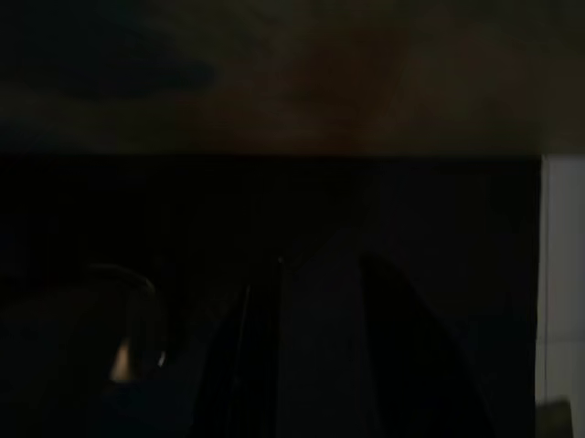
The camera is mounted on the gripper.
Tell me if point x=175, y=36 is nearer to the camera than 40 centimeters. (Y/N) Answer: Y
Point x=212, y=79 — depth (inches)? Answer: Approximately 10.0 inches
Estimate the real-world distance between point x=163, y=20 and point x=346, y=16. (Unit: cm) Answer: Approximately 9.0 centimeters
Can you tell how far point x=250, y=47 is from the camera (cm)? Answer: Approximately 21.3 centimeters
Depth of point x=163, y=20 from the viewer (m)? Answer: Approximately 0.181 meters
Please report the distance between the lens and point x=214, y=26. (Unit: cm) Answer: Approximately 19.1 centimeters
